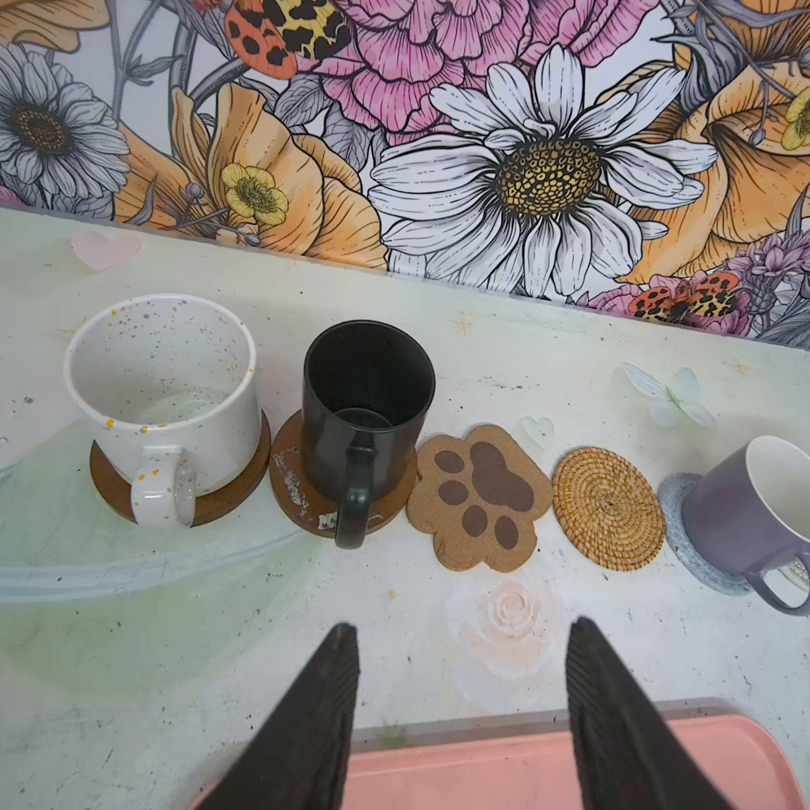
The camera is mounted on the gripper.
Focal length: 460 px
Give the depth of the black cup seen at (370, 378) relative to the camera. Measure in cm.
33.1 centimeters from the camera.

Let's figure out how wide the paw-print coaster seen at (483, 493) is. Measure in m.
It's about 0.110 meters across.

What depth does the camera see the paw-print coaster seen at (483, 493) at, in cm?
The depth is 37.0 centimeters.

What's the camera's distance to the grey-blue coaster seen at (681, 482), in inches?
About 17.4 inches.

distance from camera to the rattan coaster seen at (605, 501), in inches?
Close to 15.9 inches.

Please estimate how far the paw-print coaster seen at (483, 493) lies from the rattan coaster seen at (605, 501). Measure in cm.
It's about 11.6 centimeters.

